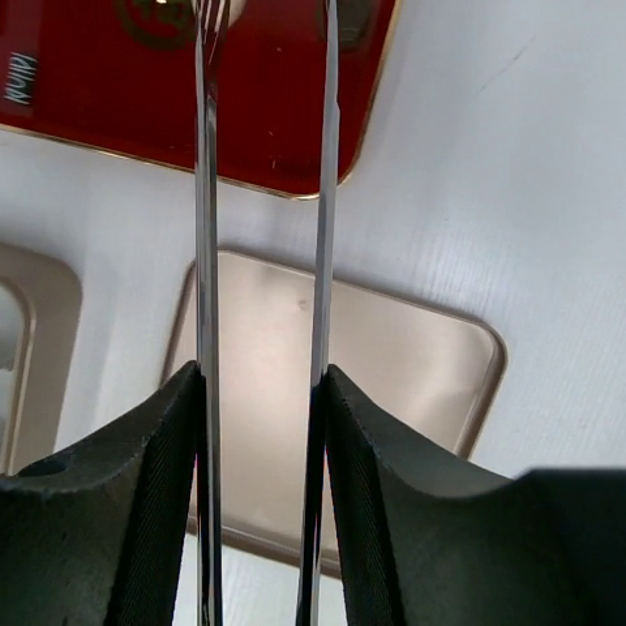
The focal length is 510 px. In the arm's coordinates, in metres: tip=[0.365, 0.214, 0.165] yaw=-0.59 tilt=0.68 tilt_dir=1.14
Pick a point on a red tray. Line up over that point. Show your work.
Red tray: at (88, 72)
Spot straight below the gripper: (297, 293)
Error right in the picture ~ -0.116 m
Error up in the picture ~ 0.119 m
Picture right, in the arm's axes = (cos(yaw), sin(yaw)) = (cos(-0.59), sin(-0.59)) = (0.831, -0.556)
Picture up, in the arm's axes = (-sin(yaw), cos(yaw)) = (0.556, 0.831)
Move = error right * picture right + error up * picture up = -0.116 * (0.831, -0.556) + 0.119 * (0.556, 0.831) = (-0.030, 0.163) m
Goal = tip + move = (0.365, 0.214) + (-0.030, 0.163) = (0.335, 0.377) m
Length of the move = sqrt((-0.030)**2 + 0.163**2) = 0.166 m
Lined up before the move (within 0.02 m)? 0.166 >= 0.02, so no
